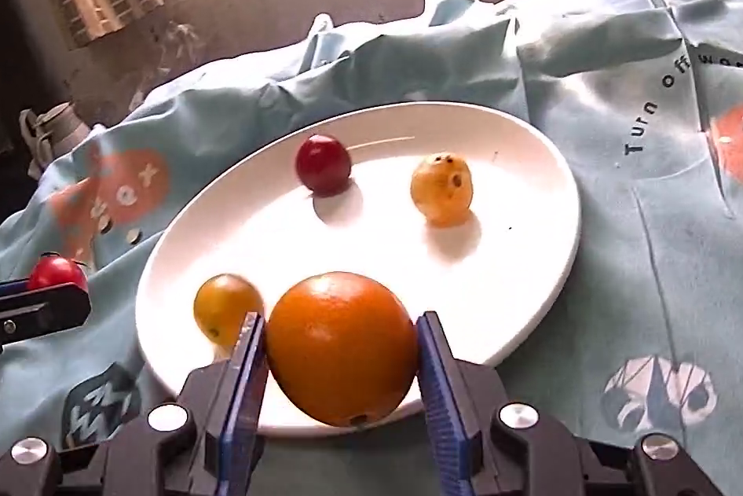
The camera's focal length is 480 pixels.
Do you know how wide the large round orange seen at x=341, y=338 is, in inches?
=> about 1.4 in
Jaw opening for the red tomato seen at x=323, y=164, in inches?
=> about 1.7 in
Find the distance between the white plate seen at x=489, y=274 and the camera. Answer in inches.
=> about 9.3 in
Is the red tomato seen at x=323, y=164 or is the large round orange seen at x=341, y=338 the farther one from the camera?
=> the red tomato
